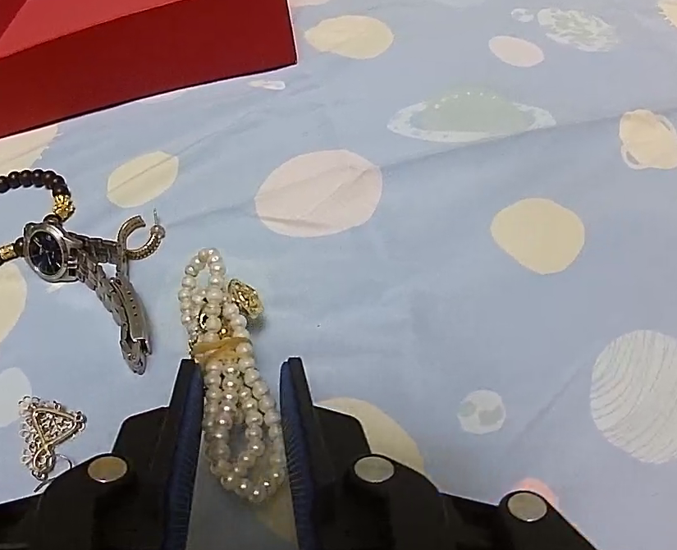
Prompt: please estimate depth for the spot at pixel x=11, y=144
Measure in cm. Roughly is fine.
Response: Close to 23 cm.

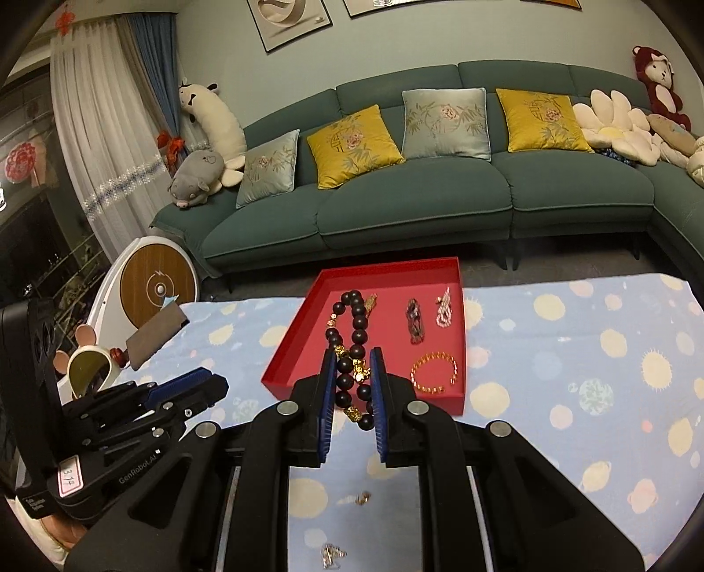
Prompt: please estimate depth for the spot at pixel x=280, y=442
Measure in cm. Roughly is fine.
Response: Close to 6 cm.

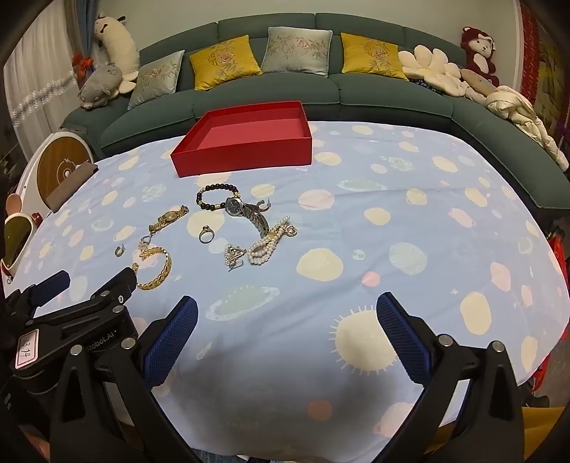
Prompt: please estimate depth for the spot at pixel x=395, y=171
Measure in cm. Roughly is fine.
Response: Close to 33 cm.

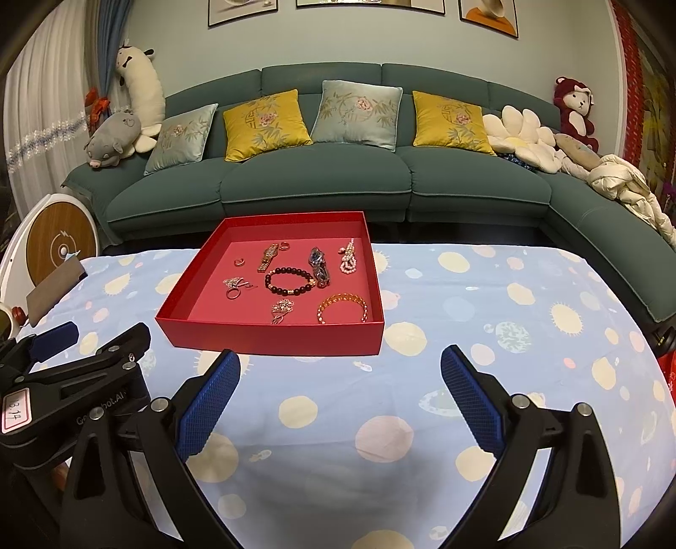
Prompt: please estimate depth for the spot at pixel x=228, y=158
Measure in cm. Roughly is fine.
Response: Close to 106 cm.

